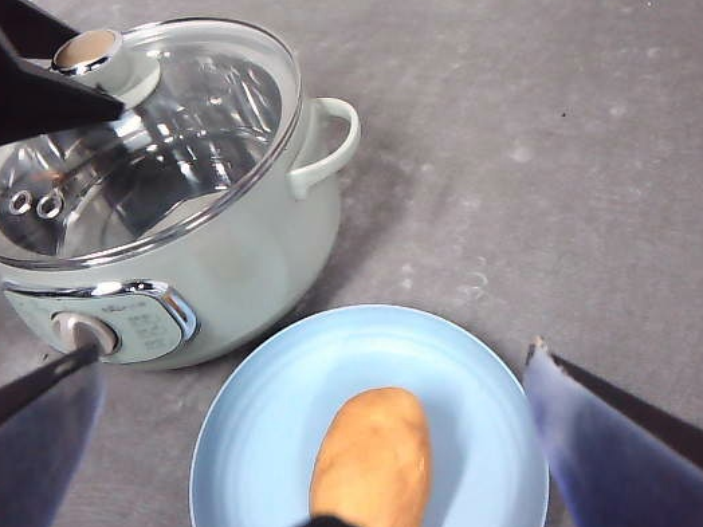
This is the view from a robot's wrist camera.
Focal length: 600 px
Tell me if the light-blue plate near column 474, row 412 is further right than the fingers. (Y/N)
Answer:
Y
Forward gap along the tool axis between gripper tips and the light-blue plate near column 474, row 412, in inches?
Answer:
7.2 inches
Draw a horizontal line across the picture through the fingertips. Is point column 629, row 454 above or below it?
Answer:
below
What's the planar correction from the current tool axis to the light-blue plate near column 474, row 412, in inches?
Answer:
right 3.7 inches / down 6.0 inches
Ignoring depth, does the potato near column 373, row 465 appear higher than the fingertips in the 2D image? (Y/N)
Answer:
N
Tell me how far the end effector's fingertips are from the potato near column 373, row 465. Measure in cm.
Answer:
4.5 centimeters
